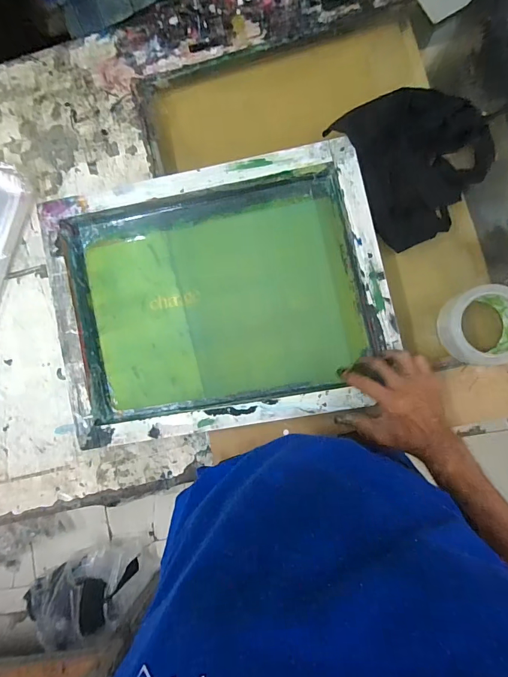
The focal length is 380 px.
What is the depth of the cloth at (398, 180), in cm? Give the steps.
Endpoints: (364, 189), (488, 120)
Physical span ≈ 19.7 cm
Span in the image = √((488 − 364)² + (189 − 120)²) = 142 px
Distance = focal length × physical span ÷ span in the image = 380 × 19.7 ÷ 142 = 52.7 cm
